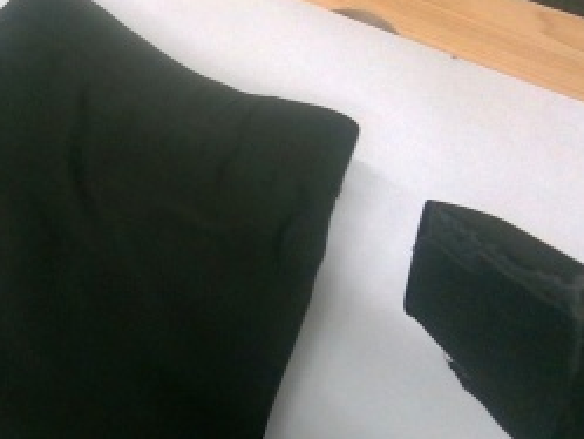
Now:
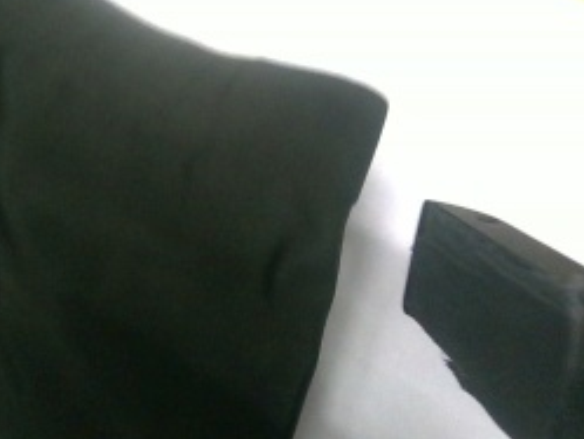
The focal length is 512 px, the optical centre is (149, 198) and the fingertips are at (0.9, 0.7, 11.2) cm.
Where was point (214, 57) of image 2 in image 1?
[240, 94]
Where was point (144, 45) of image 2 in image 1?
[191, 85]
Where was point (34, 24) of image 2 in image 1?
[112, 70]
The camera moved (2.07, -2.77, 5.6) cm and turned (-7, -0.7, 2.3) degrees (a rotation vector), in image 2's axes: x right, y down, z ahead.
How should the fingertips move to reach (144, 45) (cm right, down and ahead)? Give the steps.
In image 1: (191, 85)
Lens distortion: small
With the camera's turn undone = (191, 85) rotated by (7, 0.7, -2.3) degrees = (193, 15)
Shift in x = 193 - 144 = 49 px
Pixels from centre = 193 - 149 = 44 px
Depth = (focal length × move right - pixels from centre × move ahead) / shift = (512 × 2.07 - 44 × 5.6) / 49 = (1059.84 - 246.4) / 49 = 813.44 / 49 = 16.6 cm
Right of the camera = (x - centre x) × depth / focal length = (144 - 149) × 16.6 / 512 = -0.2 cm
Down from the camera = (y - centre y) × depth / focal length = (45 - 198) × 16.6 / 512 = -5.0 cm
From the fingertips = (right, down, depth) - fingertips = (-0.2, -5.0, 16.6) - (0.9, 0.7, 11.2) = (-1.1, -5.7, 5.4) cm
Between the fingers? no
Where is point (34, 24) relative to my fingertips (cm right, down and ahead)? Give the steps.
In image 1: (112, 70)
Lens distortion: small
With the camera's turn undone = (112, 70) rotated by (7, 0.7, -2.3) degrees = (110, 3)
Shift in x = 110 - 34 = 76 px
Pixels from centre = 110 - 149 = -39 px
Depth = (focal length × move right - pixels from centre × move ahead) / shift = (512 × 2.07 - (-39) × 5.6) / 76 = (1059.84 - (-218.4)) / 76 = 1278.24 / 76 = 16.8 cm
Right of the camera = (x - centre x) × depth / focal length = (34 - 149) × 16.8 / 512 = -3.8 cm
Down from the camera = (y - centre y) × depth / focal length = (24 - 198) × 16.8 / 512 = -5.7 cm
From the fingertips = (right, down, depth) - fingertips = (-3.8, -5.7, 16.8) - (0.9, 0.7, 11.2) = (-4.7, -6.4, 5.6) cm
Between the fingers? no
